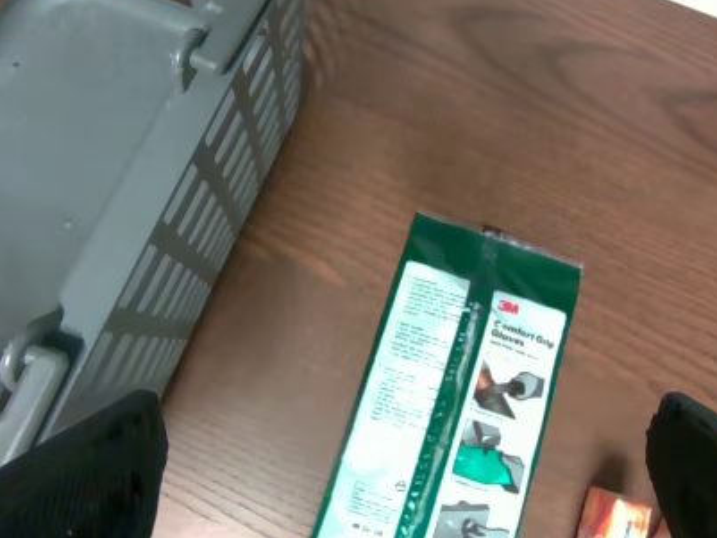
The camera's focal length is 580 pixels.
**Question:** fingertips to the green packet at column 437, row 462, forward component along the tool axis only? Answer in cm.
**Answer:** Approximately 21.7 cm.

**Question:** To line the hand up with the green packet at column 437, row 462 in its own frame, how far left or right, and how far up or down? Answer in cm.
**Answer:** 2.4 cm right and 25.8 cm down.

